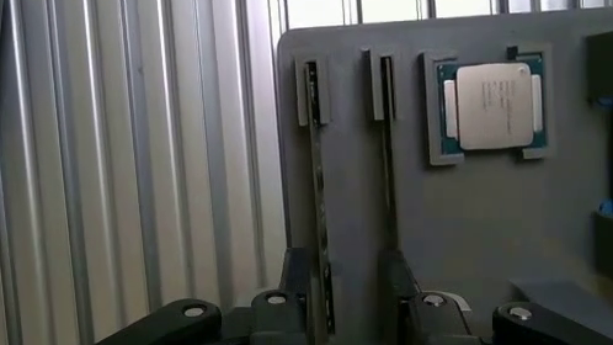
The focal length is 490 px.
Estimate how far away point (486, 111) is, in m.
0.241
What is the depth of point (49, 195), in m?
0.266
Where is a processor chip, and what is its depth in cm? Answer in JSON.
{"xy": [492, 91], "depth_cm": 24.0}
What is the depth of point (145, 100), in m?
0.266
